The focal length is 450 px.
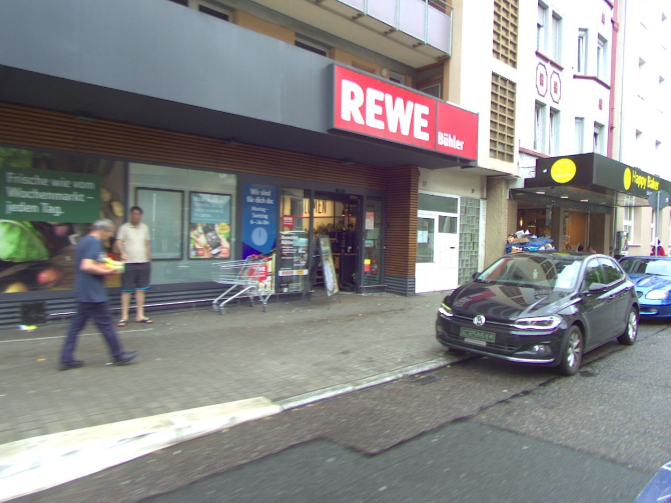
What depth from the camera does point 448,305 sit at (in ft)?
20.6

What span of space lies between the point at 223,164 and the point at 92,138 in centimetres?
233

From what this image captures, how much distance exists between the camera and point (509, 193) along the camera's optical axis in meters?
14.1

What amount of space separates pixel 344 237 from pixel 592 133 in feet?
37.7

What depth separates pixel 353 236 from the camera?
41.3 feet

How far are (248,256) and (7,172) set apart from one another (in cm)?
424

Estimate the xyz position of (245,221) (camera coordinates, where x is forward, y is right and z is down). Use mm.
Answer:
(9103, -1826, -586)

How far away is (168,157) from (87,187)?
1.45m

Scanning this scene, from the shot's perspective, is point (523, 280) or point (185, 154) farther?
point (185, 154)

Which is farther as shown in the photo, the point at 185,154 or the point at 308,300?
the point at 308,300

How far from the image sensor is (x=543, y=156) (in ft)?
51.4

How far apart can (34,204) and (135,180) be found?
1.56 m

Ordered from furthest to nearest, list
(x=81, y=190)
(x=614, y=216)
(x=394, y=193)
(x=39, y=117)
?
1. (x=614, y=216)
2. (x=394, y=193)
3. (x=81, y=190)
4. (x=39, y=117)

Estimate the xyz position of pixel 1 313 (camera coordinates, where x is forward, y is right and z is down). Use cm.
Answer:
(635, -484, 87)

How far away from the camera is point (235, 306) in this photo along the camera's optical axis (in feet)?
28.9

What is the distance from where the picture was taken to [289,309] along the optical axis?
29.1 ft

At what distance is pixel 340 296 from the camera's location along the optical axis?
10812mm

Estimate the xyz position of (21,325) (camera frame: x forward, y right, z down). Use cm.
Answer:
(652, -465, 106)

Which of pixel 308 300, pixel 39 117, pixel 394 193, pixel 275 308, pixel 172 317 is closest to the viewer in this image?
pixel 39 117

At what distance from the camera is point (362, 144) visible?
30.4 feet

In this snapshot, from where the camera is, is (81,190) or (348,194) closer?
(81,190)

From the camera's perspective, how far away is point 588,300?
238 inches

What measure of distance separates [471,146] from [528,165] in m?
3.86
